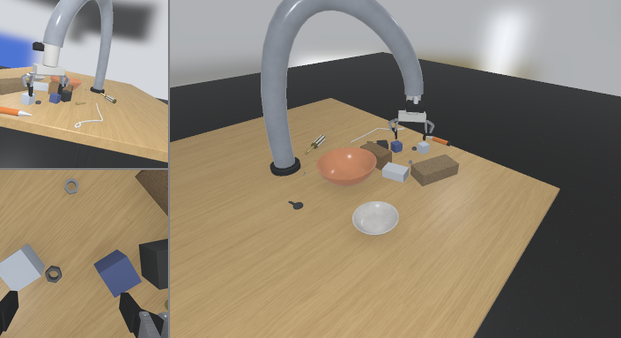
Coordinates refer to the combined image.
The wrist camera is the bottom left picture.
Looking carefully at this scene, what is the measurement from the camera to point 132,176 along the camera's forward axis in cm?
16.8

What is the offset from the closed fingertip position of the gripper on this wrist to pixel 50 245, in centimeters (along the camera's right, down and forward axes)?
(-2.2, -5.2, 2.2)

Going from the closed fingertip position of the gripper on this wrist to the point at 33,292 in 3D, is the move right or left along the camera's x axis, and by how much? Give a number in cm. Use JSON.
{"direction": "left", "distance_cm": 4.4}

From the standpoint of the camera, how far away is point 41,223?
0.554ft

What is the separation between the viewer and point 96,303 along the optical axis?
198 mm

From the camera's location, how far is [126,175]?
0.549 feet

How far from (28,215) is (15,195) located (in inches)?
0.90

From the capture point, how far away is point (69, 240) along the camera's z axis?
0.578 ft

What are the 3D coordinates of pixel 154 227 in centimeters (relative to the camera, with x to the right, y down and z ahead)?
(7.6, -2.9, 18.3)

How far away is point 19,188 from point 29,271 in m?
0.08

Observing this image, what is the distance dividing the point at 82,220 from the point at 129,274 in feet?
0.23

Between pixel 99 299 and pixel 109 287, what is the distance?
4.3 cm

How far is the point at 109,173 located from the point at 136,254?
9.1 cm

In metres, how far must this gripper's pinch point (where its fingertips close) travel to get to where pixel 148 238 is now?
0.11

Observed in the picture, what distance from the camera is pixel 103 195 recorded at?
0.17m

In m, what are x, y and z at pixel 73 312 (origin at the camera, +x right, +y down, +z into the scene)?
(-0.013, 0.071, 0.197)

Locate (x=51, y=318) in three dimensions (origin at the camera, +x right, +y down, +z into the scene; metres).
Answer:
(-0.039, 0.078, 0.196)

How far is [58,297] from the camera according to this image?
0.19 m

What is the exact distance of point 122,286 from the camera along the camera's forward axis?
16.2 centimetres

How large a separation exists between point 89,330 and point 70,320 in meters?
0.03

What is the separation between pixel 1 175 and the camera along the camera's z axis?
154mm
